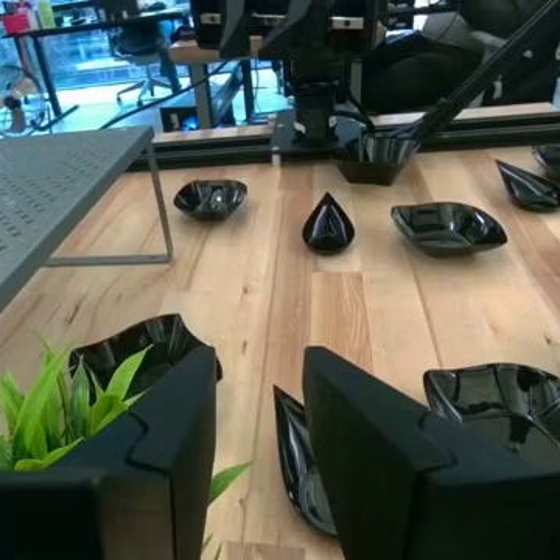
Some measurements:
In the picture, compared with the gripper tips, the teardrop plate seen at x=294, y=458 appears lower.
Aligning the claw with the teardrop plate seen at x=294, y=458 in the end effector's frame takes 3 cm to the right and 13 cm down.
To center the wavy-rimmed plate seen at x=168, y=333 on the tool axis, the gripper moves 4 cm to the left and 10 cm down.
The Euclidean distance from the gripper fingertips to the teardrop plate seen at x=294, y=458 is 19 cm.
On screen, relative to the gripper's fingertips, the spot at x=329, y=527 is lower.
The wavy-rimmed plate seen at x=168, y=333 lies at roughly 35 cm from the camera.
